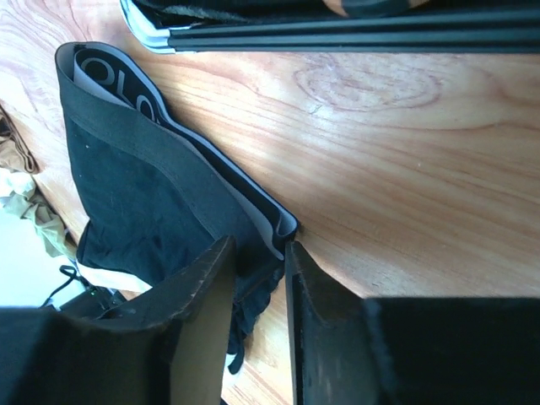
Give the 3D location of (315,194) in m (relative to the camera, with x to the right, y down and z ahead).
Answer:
(0.017, -0.003, 0.135)

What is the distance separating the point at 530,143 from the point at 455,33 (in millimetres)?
46

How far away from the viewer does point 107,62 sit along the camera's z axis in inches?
6.78

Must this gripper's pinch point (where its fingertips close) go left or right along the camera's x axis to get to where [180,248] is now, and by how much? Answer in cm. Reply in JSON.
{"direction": "left", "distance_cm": 5.0}

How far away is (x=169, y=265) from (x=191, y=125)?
106mm

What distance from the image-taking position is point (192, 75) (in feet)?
0.506

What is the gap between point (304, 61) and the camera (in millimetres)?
111

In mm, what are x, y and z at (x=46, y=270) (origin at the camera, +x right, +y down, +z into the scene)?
(-522, 159, 847)

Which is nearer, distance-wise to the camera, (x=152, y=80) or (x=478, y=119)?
(x=478, y=119)

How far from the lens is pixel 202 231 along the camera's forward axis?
0.192 meters

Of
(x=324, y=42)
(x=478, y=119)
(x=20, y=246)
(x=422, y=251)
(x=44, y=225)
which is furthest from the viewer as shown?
(x=20, y=246)

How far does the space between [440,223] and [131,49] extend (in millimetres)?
164

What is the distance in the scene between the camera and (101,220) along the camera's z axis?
0.889 feet

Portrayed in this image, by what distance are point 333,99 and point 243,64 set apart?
0.040 metres

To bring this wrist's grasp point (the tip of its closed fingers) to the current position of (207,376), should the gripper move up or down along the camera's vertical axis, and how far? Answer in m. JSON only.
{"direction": "down", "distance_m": 0.025}

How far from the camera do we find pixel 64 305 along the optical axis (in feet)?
1.959

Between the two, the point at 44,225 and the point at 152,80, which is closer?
the point at 152,80

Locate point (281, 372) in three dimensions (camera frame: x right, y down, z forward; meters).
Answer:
(0.008, 0.113, 0.240)

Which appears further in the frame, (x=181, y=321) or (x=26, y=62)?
(x=26, y=62)

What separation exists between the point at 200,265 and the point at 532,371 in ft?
0.290

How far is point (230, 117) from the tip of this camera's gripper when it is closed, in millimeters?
53

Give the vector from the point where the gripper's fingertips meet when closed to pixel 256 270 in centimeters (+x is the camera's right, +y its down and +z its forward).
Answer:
(-0.2, 1.4, 1.7)

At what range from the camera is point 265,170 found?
150 mm

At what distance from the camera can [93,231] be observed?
0.977 feet

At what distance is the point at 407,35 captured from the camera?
51mm

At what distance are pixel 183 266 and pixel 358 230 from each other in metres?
0.132

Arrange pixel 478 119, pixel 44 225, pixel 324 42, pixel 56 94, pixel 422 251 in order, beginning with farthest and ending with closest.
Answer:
pixel 44 225 → pixel 56 94 → pixel 422 251 → pixel 478 119 → pixel 324 42
